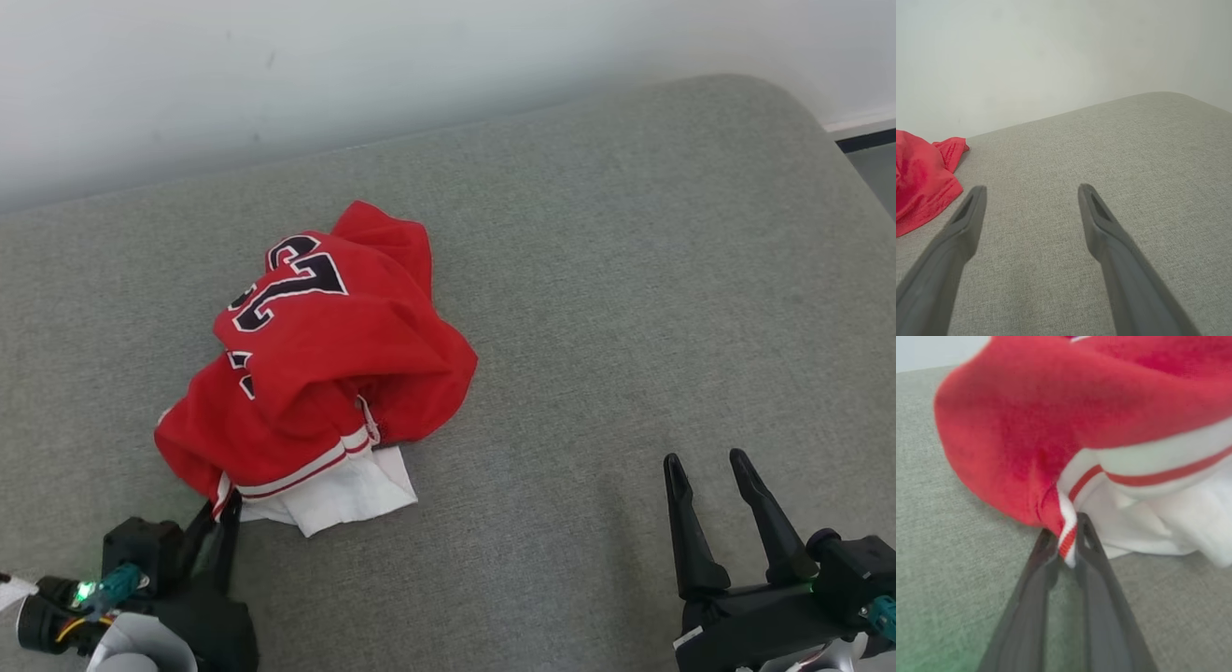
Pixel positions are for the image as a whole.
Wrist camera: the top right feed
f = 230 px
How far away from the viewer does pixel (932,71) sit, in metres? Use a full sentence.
The estimated depth of pixel (932,71) from the camera is 0.507 m.
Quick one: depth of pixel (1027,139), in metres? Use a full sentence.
In this image, the depth of pixel (1027,139) is roughly 0.361 m.
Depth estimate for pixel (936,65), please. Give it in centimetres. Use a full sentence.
In camera coordinates, pixel (936,65) has a depth of 50.3 cm.
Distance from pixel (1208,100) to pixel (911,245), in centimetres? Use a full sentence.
The straight-line distance between pixel (911,245) and pixel (1208,100) is 77.1 cm.
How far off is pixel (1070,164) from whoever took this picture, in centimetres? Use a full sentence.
The range from the camera to pixel (1070,164) is 28.1 cm.
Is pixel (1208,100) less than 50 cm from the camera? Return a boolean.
False
